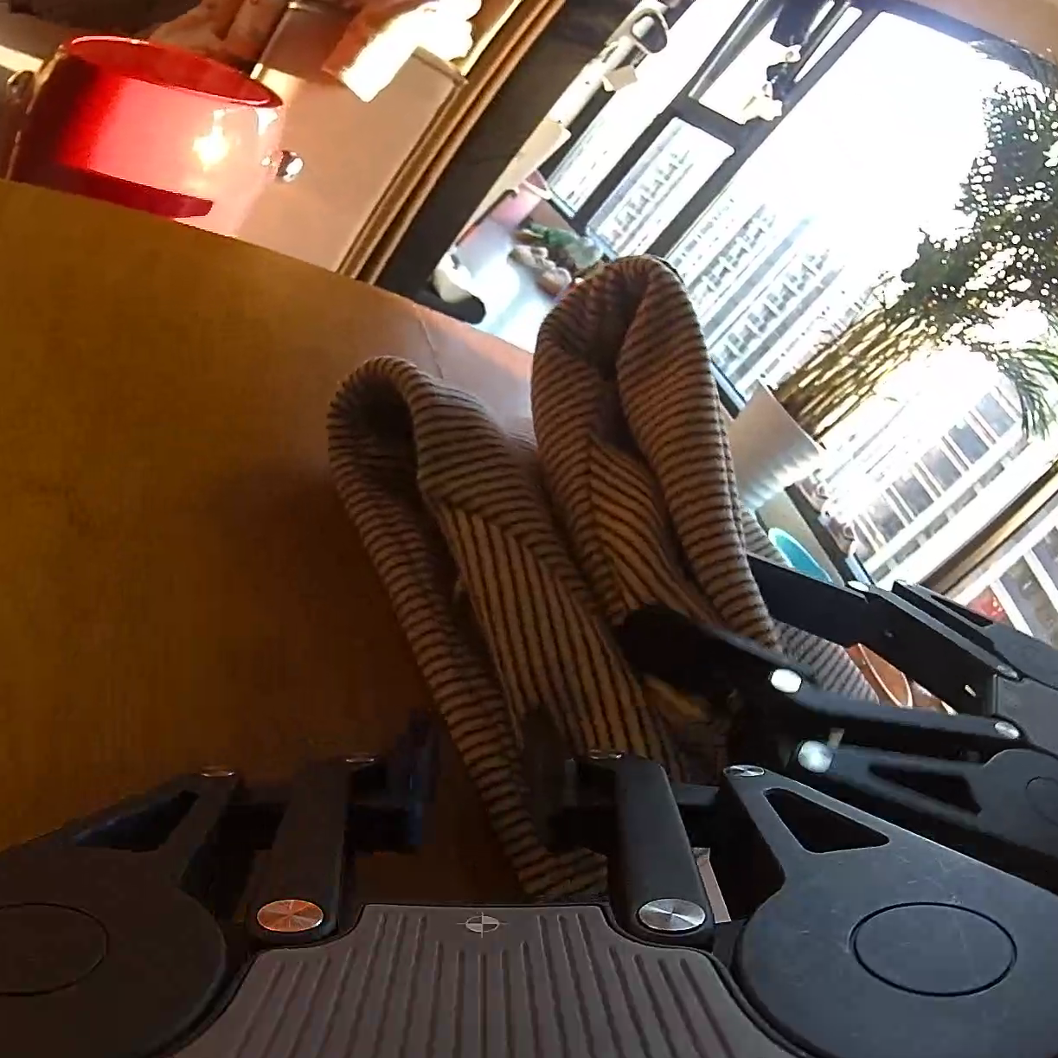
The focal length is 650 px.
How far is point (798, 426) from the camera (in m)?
1.706
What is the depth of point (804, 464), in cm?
177.4
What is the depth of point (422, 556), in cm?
18.1
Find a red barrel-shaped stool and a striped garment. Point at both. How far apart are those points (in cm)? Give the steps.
Red barrel-shaped stool: pixel (148, 126), depth ≈ 34.8 cm
Striped garment: pixel (509, 548), depth ≈ 17.0 cm
Offset across the image ≈ 41.0 cm
Depth offset = 34.8 − 17.0 = 17.8 cm
Distance = √(offset across the image² + depth offset²) = √(41.0² + 17.8²) = 44.7 cm
